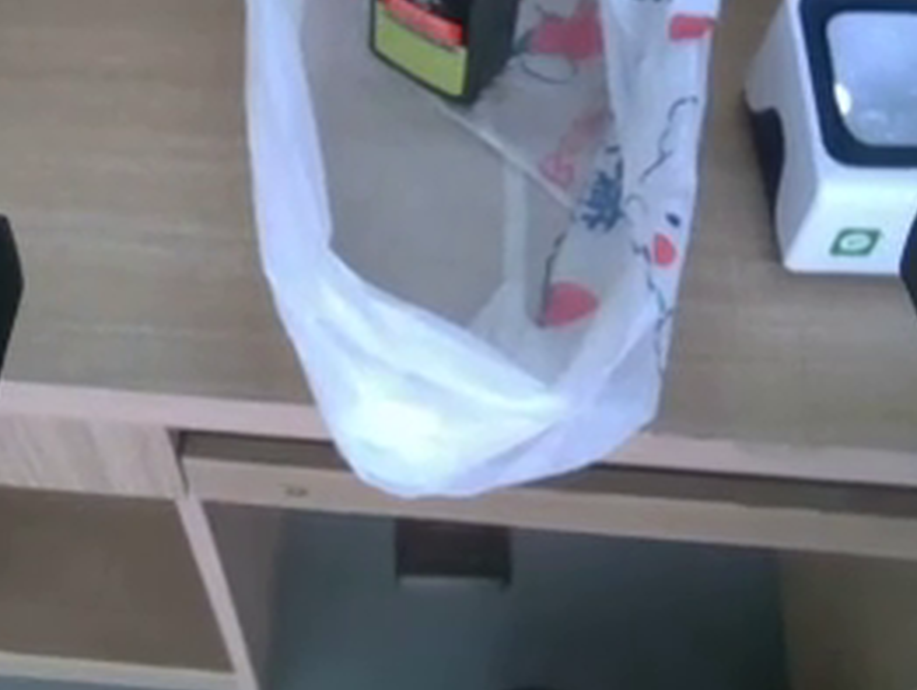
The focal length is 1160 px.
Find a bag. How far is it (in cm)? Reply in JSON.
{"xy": [456, 348], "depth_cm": 35.2}
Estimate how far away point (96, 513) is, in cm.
101.7
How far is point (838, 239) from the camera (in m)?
0.45
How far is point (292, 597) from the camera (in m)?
1.08
